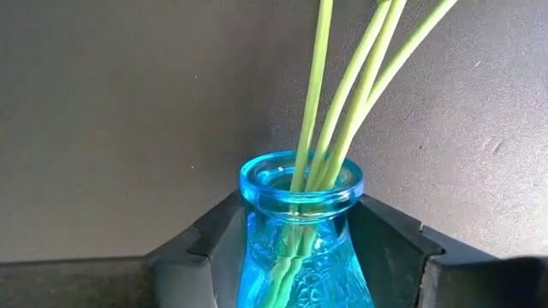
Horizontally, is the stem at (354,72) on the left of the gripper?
No
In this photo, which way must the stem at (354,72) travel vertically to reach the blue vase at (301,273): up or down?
Down
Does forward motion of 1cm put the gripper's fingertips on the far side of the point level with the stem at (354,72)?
No
